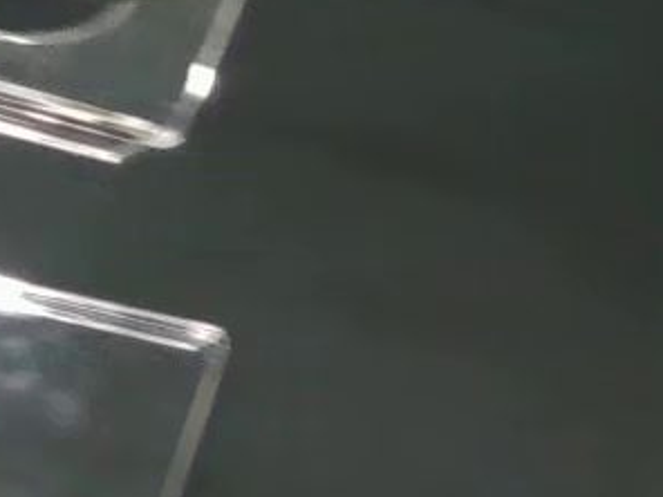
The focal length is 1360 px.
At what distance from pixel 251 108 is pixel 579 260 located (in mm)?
140

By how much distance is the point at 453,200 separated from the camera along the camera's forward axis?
1.707 feet

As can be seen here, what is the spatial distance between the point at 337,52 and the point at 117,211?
0.122 meters

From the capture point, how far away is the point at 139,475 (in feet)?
1.422

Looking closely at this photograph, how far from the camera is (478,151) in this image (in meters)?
0.538

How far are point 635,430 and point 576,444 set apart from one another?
0.073 ft

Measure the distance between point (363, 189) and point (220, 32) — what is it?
9.6cm

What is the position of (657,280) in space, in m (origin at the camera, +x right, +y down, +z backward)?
(0.122, 0.012, -0.503)

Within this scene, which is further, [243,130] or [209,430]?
[243,130]

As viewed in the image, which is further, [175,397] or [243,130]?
[243,130]

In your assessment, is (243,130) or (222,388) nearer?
(222,388)

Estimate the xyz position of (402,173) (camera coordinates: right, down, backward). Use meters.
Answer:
(0.027, -0.029, -0.526)

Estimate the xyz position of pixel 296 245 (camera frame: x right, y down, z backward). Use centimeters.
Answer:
(-1.2, -0.1, -49.9)

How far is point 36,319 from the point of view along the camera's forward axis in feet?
1.537

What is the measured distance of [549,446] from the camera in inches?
17.79

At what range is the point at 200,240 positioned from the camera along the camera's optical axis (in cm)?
49.6

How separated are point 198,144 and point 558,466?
0.185m

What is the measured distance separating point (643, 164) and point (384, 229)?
0.375 ft

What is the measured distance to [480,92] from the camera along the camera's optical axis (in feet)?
1.835

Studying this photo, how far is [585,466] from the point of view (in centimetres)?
44.8

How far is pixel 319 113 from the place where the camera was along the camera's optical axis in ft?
1.780
